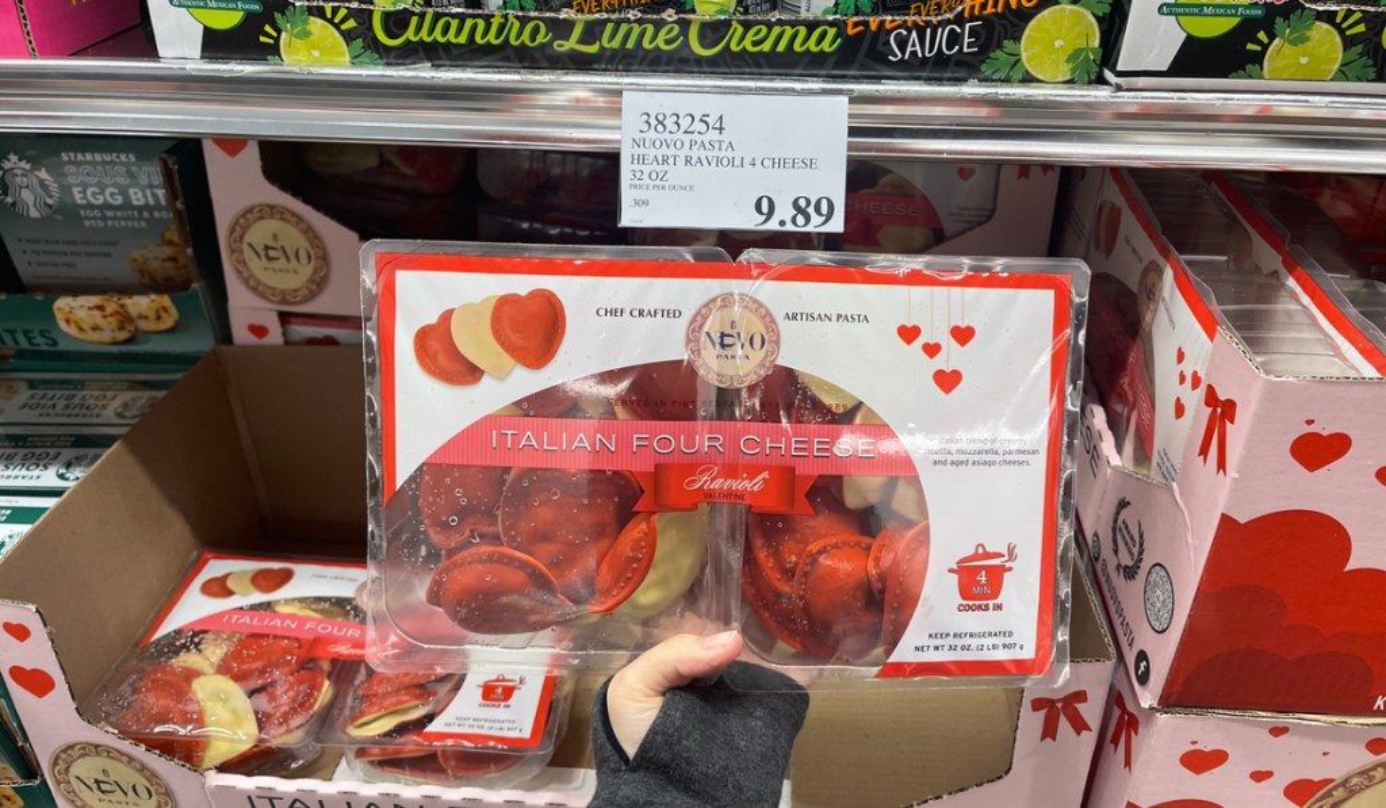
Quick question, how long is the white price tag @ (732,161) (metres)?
It's 0.115 metres long.
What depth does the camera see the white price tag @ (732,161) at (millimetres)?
Looks like 660 millimetres.
